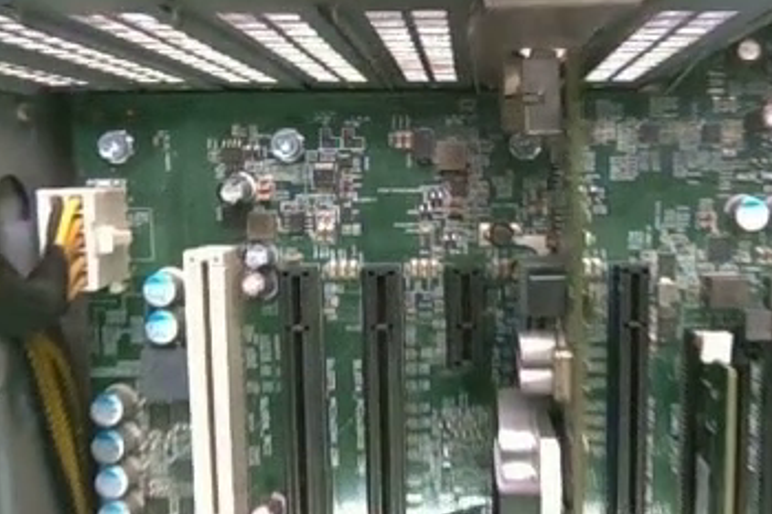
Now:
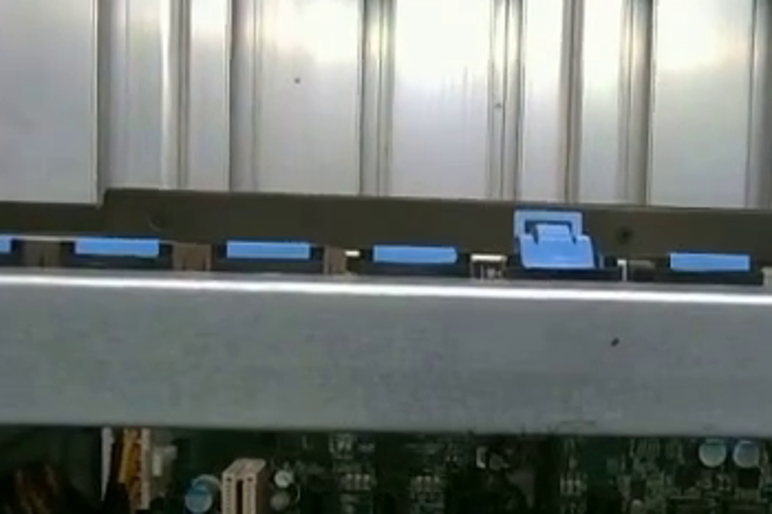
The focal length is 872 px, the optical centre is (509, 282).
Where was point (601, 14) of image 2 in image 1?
out of view
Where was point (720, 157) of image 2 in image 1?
out of view
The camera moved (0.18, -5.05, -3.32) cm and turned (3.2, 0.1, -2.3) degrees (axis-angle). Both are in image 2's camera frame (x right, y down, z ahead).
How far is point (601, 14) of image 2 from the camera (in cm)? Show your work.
In image 1: out of view, so can't triangulate
Depth ≈ 26.7 cm
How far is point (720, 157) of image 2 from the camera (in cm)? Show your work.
In image 1: out of view, so can't triangulate
Depth ≈ 26.8 cm
